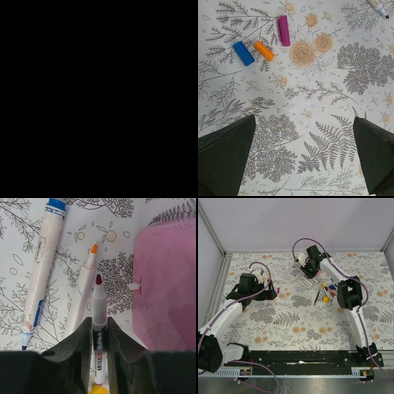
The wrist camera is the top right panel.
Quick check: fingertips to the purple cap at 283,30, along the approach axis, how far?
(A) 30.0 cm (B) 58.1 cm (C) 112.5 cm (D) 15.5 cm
(D) 15.5 cm
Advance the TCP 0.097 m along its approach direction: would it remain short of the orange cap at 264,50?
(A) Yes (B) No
(A) Yes
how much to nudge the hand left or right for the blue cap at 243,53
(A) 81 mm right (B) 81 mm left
(B) 81 mm left
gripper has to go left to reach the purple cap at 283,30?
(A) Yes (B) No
(A) Yes
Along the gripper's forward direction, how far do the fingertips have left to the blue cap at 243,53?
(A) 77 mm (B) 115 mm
(B) 115 mm
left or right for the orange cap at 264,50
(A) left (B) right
(A) left
